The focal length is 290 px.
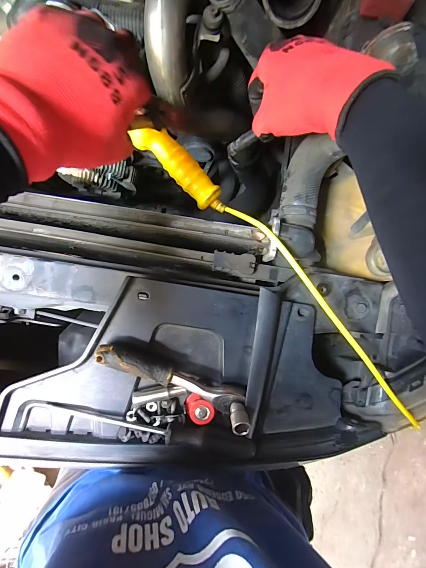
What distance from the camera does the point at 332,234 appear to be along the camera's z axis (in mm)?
438

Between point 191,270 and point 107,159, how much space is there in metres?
0.20

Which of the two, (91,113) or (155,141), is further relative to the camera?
(155,141)

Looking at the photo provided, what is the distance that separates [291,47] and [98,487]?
0.47m

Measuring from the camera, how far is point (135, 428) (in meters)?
0.34

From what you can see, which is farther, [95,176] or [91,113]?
[95,176]

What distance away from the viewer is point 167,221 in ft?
1.10

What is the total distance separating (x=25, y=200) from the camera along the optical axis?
325 mm

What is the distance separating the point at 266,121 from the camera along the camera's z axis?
0.929ft

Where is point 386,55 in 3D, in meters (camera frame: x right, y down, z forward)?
(0.141, -0.186, 0.239)

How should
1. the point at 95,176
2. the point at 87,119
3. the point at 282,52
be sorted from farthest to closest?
the point at 95,176 > the point at 282,52 > the point at 87,119

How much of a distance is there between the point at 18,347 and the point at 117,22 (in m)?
0.79

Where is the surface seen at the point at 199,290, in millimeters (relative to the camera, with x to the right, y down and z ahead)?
(-16, 7, 346)

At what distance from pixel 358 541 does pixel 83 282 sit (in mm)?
1696

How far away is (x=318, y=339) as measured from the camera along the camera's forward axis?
1.467 ft

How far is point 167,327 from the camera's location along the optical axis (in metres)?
0.35

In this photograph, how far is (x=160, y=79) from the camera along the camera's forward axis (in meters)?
0.37

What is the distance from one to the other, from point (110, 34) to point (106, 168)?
0.42m

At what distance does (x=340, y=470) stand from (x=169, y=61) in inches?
63.39

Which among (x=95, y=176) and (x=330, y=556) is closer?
(x=95, y=176)

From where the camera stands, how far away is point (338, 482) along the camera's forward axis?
1.31 m

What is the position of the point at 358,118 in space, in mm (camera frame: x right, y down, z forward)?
(105, -119, 212)

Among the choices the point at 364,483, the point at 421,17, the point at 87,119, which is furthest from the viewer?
the point at 364,483
